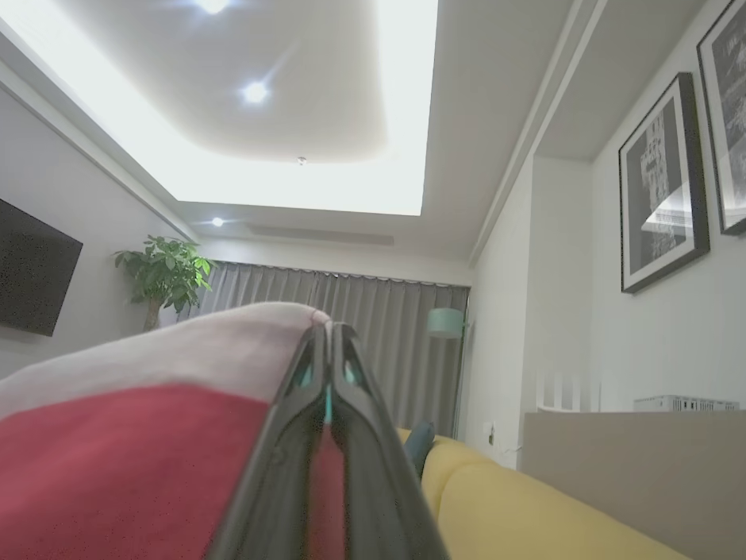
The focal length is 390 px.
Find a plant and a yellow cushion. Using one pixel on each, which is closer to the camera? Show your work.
Plant: at (168, 267), depth: about 354.3 cm
Yellow cushion: at (506, 517), depth: about 71.4 cm
Depths: 71.4 < 354.3
Closer to the camera: yellow cushion
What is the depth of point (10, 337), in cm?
253.6
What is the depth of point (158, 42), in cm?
215.0
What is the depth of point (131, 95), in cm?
257.5
